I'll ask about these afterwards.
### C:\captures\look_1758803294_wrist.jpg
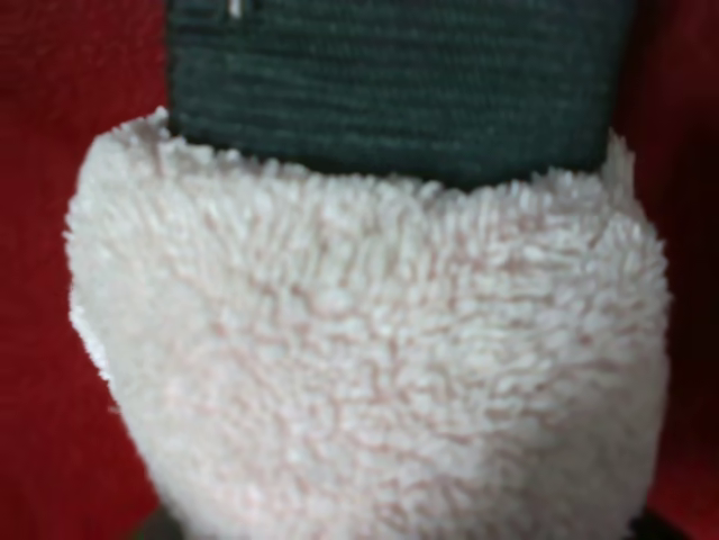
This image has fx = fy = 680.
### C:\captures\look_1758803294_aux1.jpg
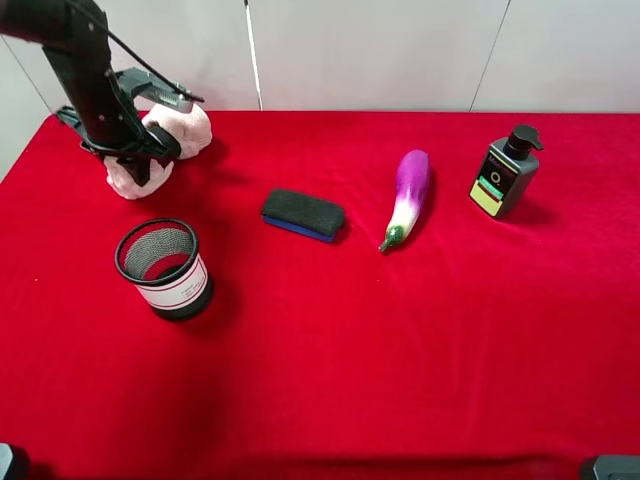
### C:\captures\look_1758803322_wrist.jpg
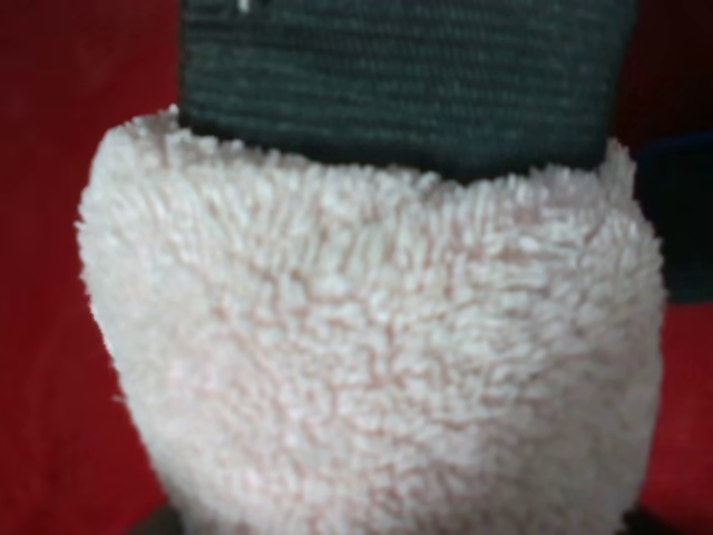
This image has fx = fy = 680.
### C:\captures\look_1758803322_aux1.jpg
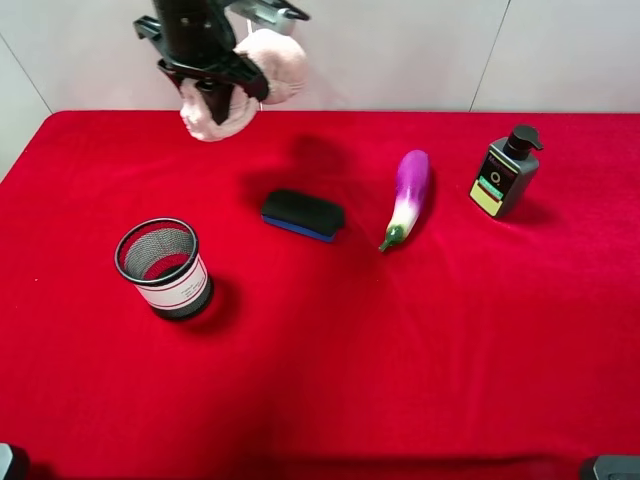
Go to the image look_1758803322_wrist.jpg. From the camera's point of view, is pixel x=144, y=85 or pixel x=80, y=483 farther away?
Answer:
pixel x=80, y=483
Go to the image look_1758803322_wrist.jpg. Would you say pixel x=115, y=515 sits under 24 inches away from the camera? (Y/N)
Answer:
Y
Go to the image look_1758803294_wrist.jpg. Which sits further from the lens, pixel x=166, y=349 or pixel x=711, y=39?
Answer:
pixel x=711, y=39
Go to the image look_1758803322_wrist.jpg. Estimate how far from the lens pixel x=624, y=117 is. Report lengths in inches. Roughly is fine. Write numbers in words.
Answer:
eight inches
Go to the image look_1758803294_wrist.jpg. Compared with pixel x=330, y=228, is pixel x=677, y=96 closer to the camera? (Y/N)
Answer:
N
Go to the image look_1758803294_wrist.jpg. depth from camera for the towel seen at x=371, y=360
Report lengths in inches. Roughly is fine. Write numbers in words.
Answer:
three inches
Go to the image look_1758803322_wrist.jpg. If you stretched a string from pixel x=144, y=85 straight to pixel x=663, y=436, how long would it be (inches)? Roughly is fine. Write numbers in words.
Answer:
eight inches
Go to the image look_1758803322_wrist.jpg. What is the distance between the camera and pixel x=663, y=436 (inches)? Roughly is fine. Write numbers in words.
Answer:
nine inches
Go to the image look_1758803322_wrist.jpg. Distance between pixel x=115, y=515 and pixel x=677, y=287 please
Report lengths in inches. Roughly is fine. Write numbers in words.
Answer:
nine inches
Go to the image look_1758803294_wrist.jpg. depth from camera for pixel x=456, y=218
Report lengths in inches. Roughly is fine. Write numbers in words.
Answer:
three inches
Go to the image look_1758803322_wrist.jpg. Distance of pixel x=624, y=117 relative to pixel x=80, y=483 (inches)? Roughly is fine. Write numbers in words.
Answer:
nine inches
